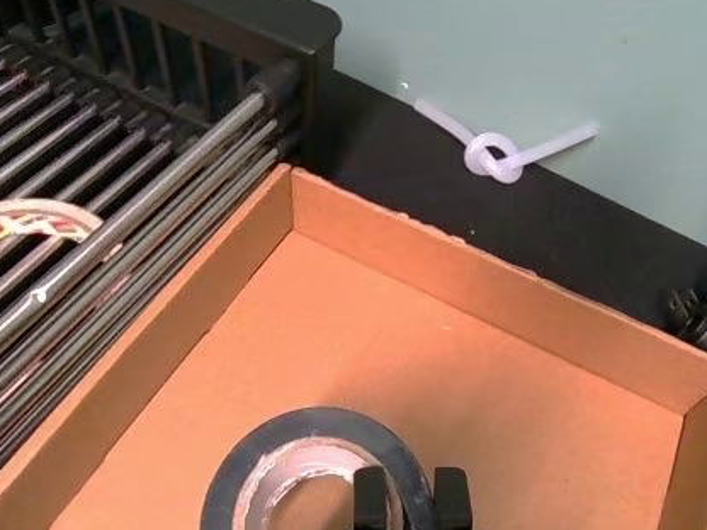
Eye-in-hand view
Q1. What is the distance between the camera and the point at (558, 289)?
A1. 252 millimeters from the camera.

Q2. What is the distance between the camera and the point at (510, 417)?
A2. 259 millimeters from the camera.

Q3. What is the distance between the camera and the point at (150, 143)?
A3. 339 millimeters from the camera.

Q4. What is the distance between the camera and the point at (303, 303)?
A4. 289 millimeters from the camera.

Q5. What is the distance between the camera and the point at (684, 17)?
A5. 258 millimeters from the camera.

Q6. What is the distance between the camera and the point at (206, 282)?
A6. 261 millimeters from the camera.

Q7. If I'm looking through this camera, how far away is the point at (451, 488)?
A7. The camera is 167 millimeters from the point at (451, 488).

